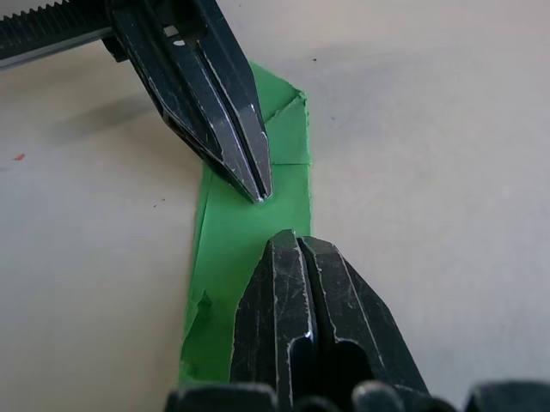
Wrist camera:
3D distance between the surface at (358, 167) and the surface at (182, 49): 7.1 cm
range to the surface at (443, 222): 10.9 cm
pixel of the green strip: (227, 233)
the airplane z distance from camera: not in this picture
